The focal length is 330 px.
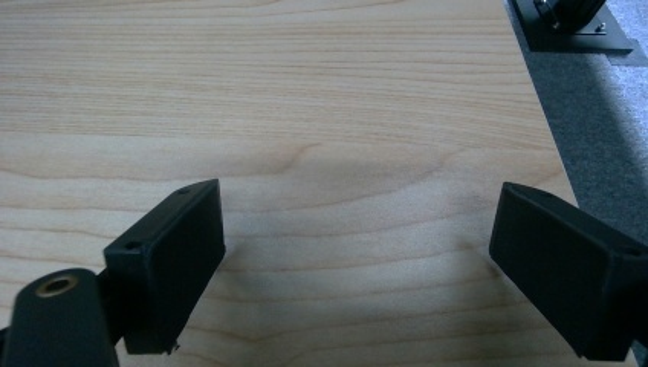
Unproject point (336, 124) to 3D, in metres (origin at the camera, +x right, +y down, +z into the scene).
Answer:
(0.005, -0.023, 0.129)

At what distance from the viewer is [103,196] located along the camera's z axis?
11.4 cm

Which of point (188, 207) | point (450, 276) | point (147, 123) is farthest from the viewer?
point (147, 123)

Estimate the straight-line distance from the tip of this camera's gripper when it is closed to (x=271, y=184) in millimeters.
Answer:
28

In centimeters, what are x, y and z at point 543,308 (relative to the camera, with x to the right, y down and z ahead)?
(4.9, 2.8, 7.3)

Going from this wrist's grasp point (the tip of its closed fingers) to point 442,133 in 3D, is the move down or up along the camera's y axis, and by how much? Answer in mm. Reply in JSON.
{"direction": "up", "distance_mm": 25}

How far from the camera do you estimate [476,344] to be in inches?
3.62

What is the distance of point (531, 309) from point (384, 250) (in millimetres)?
45

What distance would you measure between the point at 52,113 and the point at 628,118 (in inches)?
49.00

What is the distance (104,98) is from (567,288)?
166mm

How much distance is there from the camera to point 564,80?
0.988 metres

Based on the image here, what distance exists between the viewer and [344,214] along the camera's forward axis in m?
0.110

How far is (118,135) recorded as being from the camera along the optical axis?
0.415ft

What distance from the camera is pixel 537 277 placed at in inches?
2.93

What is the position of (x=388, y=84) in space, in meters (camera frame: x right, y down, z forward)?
(0.027, -0.041, 0.138)

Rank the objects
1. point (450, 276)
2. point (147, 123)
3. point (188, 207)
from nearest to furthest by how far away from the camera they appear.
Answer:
point (188, 207), point (450, 276), point (147, 123)

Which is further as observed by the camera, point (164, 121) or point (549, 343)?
point (164, 121)

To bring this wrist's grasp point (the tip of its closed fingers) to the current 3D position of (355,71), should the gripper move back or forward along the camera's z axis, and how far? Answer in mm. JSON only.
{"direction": "forward", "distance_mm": 30}

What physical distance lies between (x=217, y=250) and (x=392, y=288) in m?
0.054

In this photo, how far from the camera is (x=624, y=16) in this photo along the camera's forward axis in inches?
43.77

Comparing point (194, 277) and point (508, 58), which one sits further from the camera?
point (508, 58)

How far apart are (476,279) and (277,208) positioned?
0.066 metres

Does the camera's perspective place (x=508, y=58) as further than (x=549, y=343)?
Yes

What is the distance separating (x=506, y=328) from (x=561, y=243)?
1.53 inches

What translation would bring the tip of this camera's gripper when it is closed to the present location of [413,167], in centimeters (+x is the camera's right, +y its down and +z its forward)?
(2.3, -1.2, 0.7)

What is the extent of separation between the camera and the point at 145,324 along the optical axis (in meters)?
0.062

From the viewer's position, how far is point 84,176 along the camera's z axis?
11.8 cm
